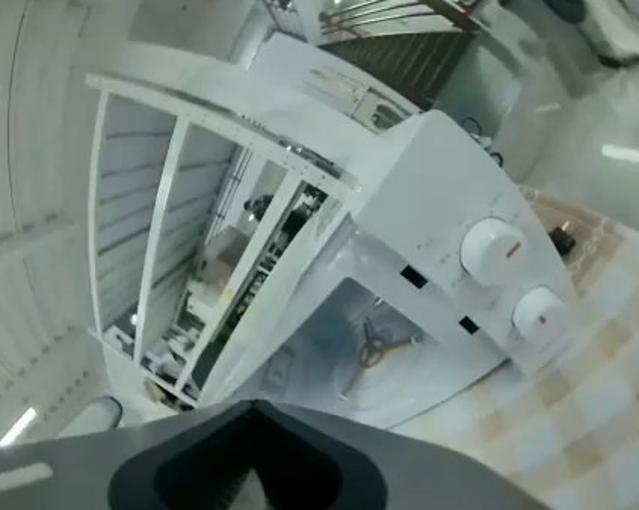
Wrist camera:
| depth at pixel column 188, row 104 | 23 inches. |
| distance camera to pixel column 405, row 393 | 11 inches. |
| the bare three-armed hub at column 372, row 347 range from camera | 16 inches. |
| pixel column 49, row 304 z distance from camera | 54 inches. |
| range to pixel column 186, row 106 | 24 inches. |
| distant one of pixel column 324, row 276, pixel column 314, row 139 | Pixel column 314, row 139. |
| camera range to pixel column 58, row 371 | 65 inches. |
